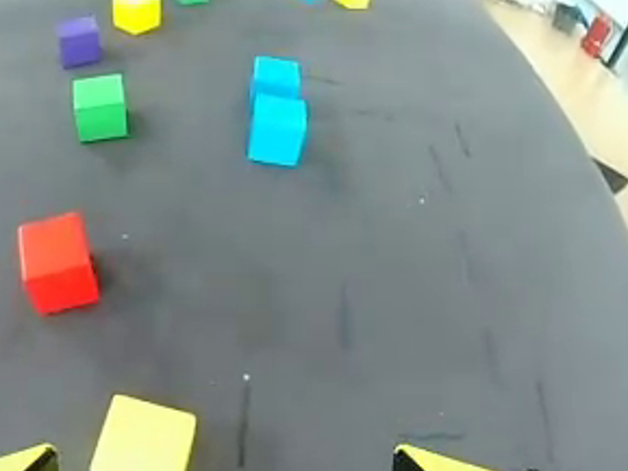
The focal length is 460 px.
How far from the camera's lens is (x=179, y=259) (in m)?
0.216

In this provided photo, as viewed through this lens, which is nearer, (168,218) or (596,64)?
(168,218)

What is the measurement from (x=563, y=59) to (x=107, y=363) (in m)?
3.965

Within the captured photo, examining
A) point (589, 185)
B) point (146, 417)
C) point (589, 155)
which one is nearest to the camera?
point (146, 417)

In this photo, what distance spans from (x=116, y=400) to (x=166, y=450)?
0.025 m

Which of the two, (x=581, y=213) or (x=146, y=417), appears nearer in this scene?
(x=146, y=417)

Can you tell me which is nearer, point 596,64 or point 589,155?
point 589,155

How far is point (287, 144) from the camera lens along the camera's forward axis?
26.4 cm

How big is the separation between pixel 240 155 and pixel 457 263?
0.471 ft

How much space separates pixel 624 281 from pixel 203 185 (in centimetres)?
32.0

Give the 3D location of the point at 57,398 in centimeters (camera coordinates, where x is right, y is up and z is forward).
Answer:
(-10.4, -6.5, 15.8)

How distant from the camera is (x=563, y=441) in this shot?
0.203 m

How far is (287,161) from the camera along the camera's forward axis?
0.895 ft

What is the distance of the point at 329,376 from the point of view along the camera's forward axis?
0.644 feet

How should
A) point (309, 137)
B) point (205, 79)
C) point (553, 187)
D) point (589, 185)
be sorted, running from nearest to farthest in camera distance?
point (309, 137), point (205, 79), point (553, 187), point (589, 185)

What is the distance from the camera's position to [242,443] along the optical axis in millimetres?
168

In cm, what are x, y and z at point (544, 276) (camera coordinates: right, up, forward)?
(15.3, -2.3, 27.7)

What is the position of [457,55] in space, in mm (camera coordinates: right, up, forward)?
(164, 203, 470)

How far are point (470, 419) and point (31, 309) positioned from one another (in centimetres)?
21.3

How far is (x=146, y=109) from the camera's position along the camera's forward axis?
285mm

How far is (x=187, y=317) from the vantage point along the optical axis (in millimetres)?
197

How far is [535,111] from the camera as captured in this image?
438mm

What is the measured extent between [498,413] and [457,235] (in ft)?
0.369
